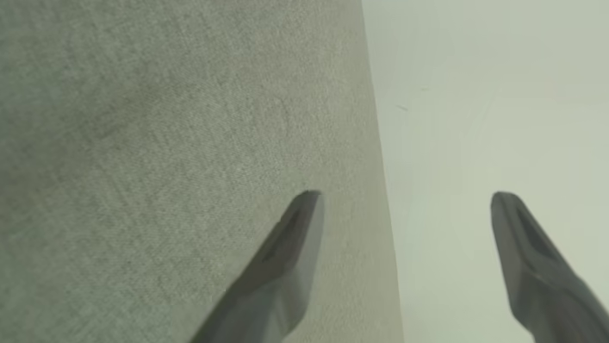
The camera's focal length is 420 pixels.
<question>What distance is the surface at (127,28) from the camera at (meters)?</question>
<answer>0.141</answer>
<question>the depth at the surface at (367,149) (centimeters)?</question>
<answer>38.5</answer>
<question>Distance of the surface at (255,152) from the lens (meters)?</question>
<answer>0.202</answer>
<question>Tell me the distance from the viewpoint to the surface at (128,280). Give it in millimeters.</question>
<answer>145</answer>
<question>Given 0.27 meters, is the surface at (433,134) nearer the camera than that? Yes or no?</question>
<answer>no</answer>
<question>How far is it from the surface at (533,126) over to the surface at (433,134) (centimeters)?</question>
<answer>15.9</answer>
